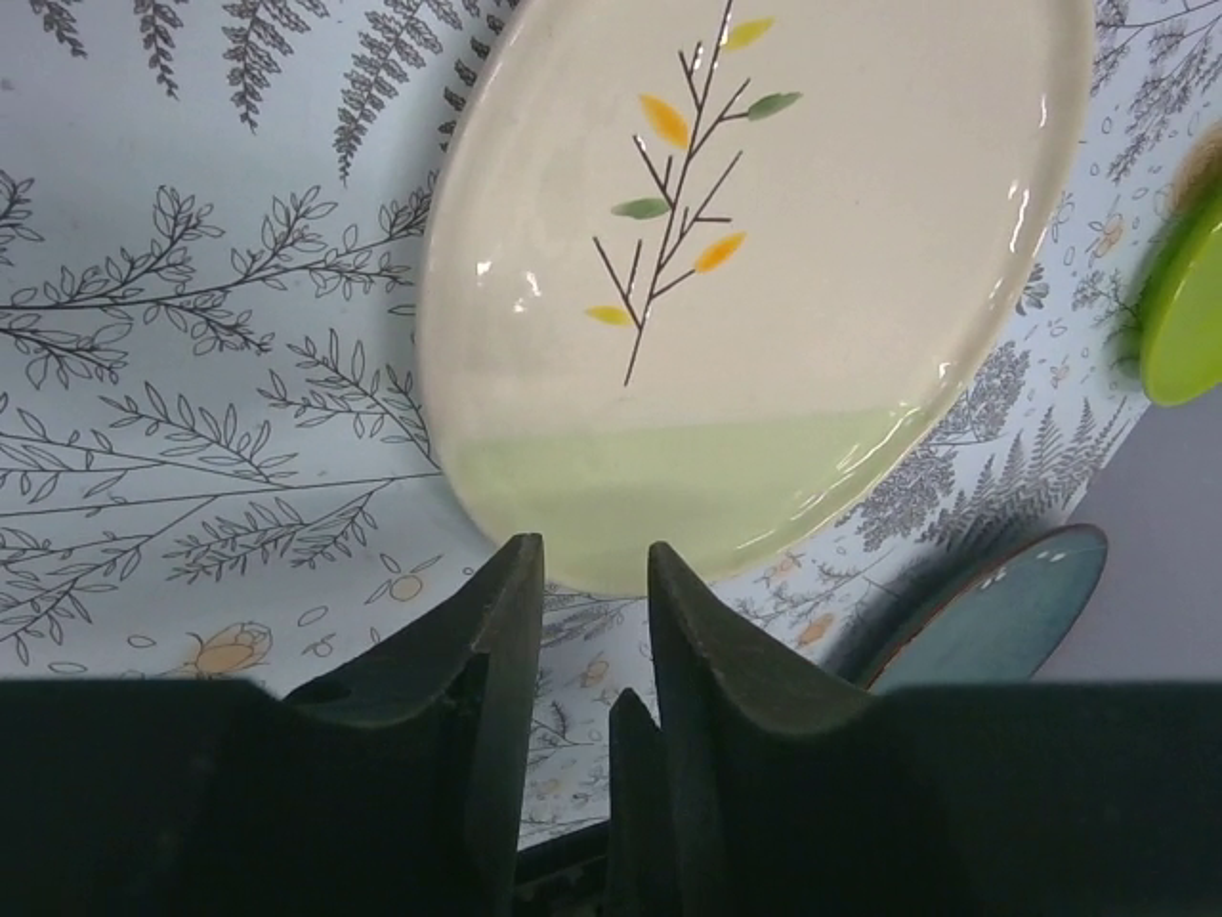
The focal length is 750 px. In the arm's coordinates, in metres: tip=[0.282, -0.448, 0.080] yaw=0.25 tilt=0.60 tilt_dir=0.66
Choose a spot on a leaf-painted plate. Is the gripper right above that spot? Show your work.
Leaf-painted plate: pixel (736, 230)
Where the gripper would land: (477, 428)
Offset right in the picture ≈ 0.071 m
Offset up in the picture ≈ 0.039 m
Picture right, in the arm's axes = (cos(yaw), sin(yaw)) = (cos(0.25), sin(0.25)) = (0.969, 0.247)
Picture up, in the arm's axes = (-sin(yaw), cos(yaw)) = (-0.247, 0.969)
Move = offset right * picture right + offset up * picture up = 0.071 * (0.969, 0.247) + 0.039 * (-0.247, 0.969) = (0.059, 0.055) m
Goal = tip + move = (0.282, -0.448) + (0.059, 0.055) = (0.341, -0.393) m
Distance to move = sqrt(0.059^2 + 0.055^2) = 0.081 m
Lined up (within 0.02 m)? 0.081 >= 0.02, so no
